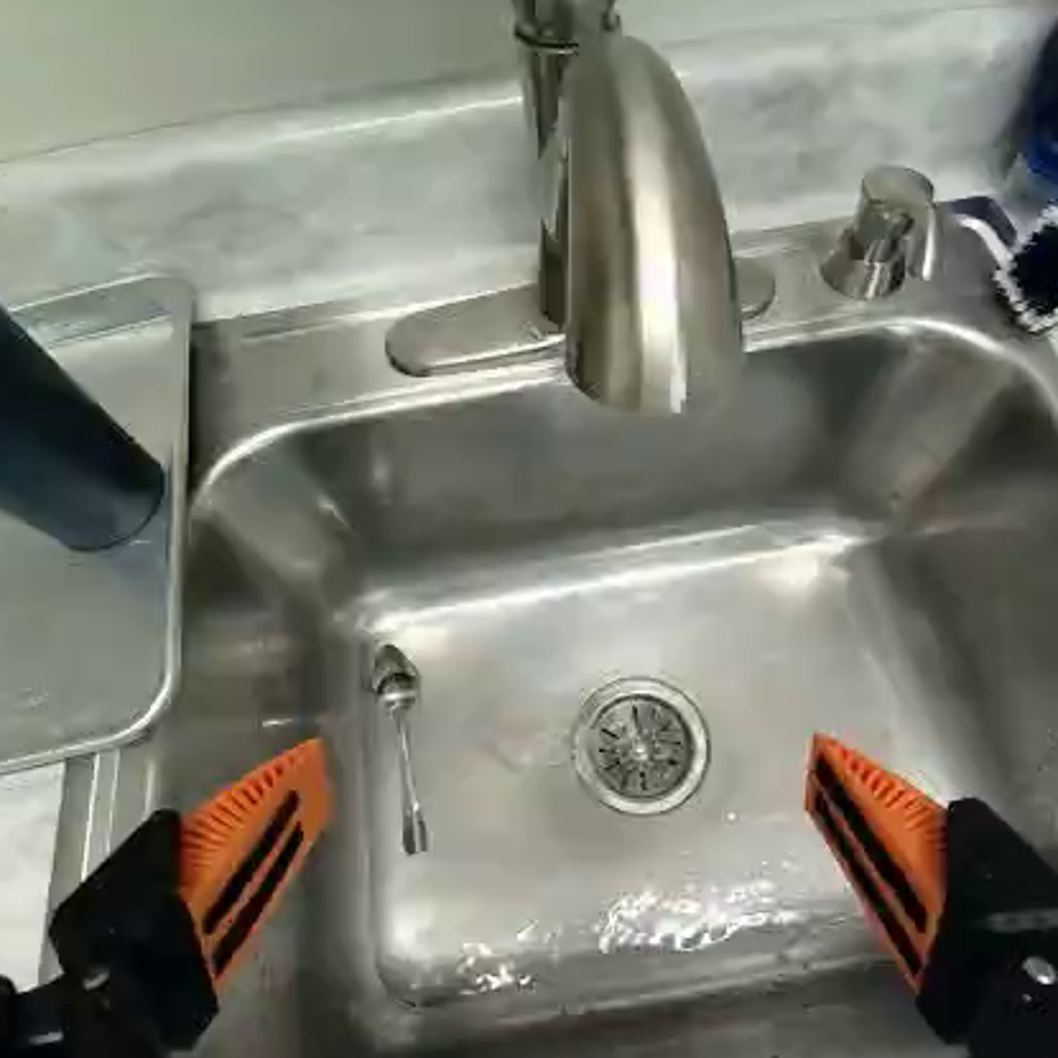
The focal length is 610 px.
Is `depth(the drain) - depth(the faucet)` negative or positive? positive
With image rows numbered from the top starting at zero, is the row number of the drain smaller than that of the faucet? no
